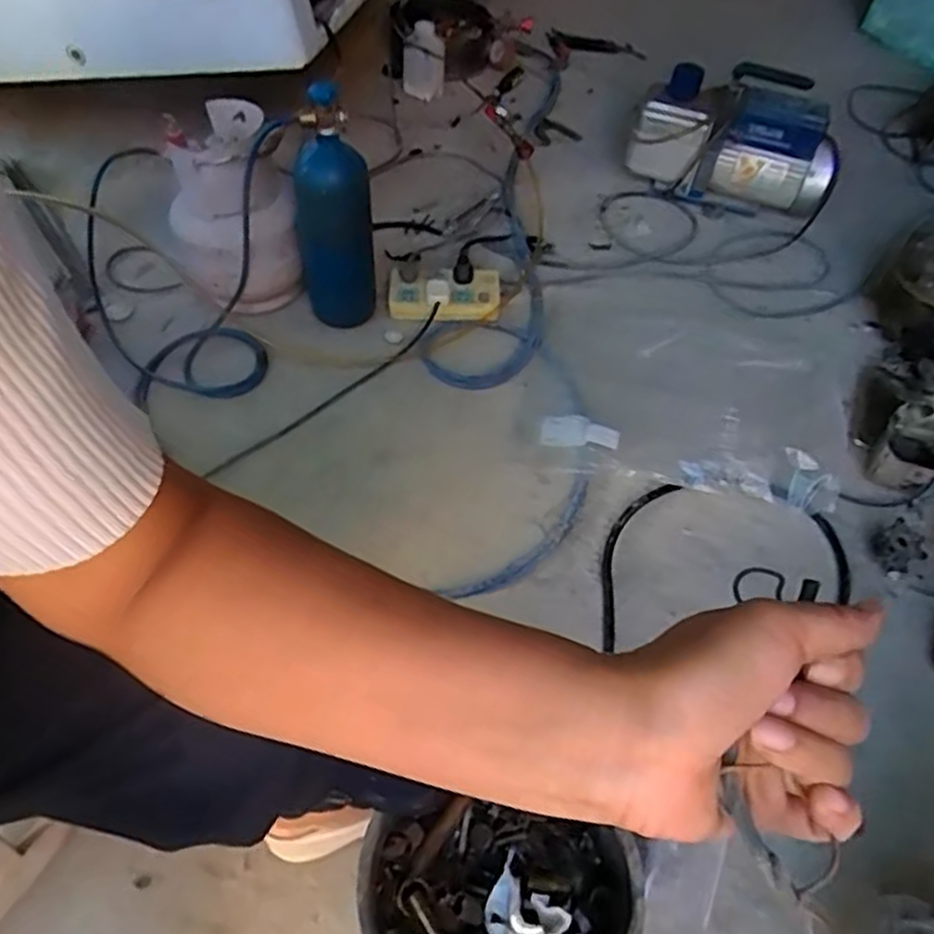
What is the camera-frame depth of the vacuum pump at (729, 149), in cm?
139.2
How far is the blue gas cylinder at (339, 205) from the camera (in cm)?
109.0
